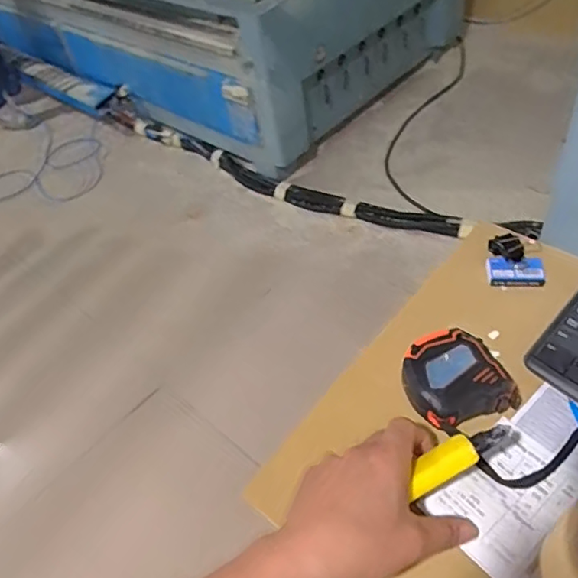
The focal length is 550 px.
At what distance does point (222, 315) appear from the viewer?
204.2 centimetres

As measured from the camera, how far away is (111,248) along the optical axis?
7.760ft

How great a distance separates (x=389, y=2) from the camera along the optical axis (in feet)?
8.027

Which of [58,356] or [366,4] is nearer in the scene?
[58,356]

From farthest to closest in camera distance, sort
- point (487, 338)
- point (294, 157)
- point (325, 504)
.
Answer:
point (294, 157), point (487, 338), point (325, 504)

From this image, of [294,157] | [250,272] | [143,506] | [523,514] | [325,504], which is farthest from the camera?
[294,157]

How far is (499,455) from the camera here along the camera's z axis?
0.445m

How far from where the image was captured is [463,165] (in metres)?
2.386

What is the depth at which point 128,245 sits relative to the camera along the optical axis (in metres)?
2.344

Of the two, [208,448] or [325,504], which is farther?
[208,448]

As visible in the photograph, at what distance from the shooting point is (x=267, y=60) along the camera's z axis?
210.7 cm

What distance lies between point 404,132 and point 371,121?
196 millimetres

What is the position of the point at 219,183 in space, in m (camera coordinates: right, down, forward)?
(-0.322, -0.484, 2.539)

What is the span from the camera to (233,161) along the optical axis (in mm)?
2618

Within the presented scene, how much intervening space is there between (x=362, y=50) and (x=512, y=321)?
2.286m

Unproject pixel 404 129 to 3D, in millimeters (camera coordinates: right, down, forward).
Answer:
(556, -766, 2652)

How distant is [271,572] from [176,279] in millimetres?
1889

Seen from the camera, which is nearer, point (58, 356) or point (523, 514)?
point (523, 514)

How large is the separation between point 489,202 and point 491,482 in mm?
1965

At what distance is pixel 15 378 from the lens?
202.1 centimetres

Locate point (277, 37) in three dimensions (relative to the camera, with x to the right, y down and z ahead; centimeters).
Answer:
(-4.1, -93.3, 204.5)

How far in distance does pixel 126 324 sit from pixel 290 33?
126.7cm

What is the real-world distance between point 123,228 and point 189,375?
84.4cm
